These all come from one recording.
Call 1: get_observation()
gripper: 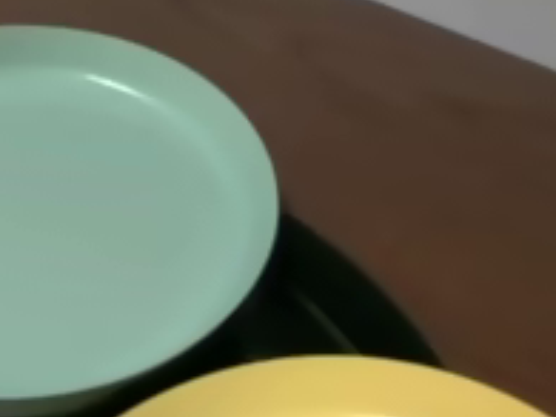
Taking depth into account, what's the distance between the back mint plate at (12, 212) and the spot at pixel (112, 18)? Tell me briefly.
About 8.4 inches.
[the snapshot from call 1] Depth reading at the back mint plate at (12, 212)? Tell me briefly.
14.1 inches, roughly.
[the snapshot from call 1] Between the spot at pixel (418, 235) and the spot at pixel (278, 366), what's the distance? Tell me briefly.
About 5.7 inches apart.
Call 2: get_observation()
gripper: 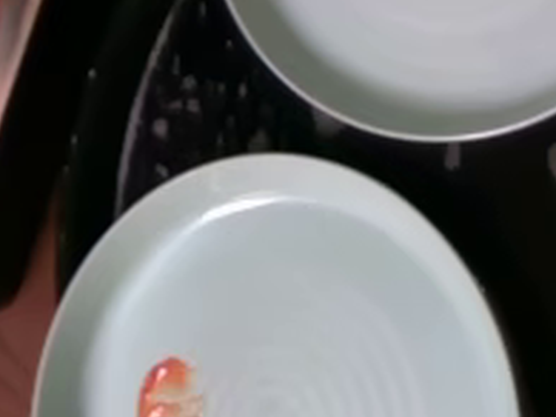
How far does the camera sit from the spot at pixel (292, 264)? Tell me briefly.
13.2 inches or so.
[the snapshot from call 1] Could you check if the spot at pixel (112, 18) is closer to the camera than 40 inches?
Yes.
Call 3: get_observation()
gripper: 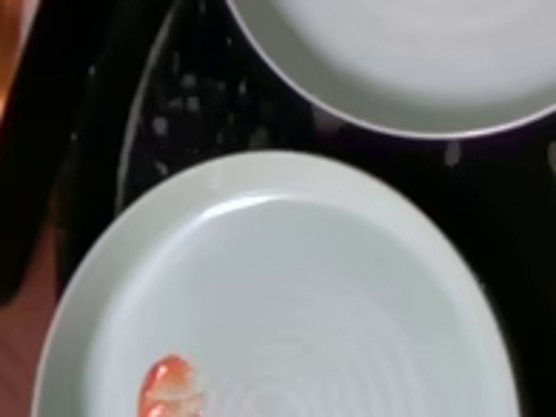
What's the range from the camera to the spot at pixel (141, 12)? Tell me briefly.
15.2 inches.
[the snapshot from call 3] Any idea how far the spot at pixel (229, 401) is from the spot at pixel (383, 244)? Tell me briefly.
About 3.3 inches.
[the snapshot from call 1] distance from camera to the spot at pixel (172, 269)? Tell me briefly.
Roughly 13.9 inches from the viewpoint.
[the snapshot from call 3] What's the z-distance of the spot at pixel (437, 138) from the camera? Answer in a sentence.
The depth is 11.6 inches.
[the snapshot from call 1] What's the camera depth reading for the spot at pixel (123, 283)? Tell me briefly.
About 13.5 inches.
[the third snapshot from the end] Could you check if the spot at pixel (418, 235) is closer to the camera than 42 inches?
Yes.
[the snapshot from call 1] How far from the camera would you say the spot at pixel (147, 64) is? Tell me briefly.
16.1 inches, roughly.
